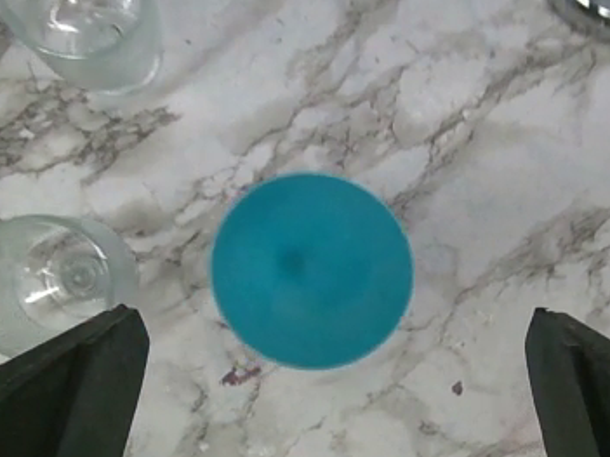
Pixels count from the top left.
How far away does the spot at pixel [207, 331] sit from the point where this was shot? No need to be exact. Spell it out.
Forty-four centimetres.
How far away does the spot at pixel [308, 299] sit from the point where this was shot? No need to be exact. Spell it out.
Twenty-eight centimetres.
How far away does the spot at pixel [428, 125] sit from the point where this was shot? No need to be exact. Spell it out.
Forty-six centimetres.
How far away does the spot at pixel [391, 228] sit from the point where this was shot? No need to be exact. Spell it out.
Twenty-eight centimetres.
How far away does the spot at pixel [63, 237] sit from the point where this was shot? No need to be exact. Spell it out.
Forty centimetres.
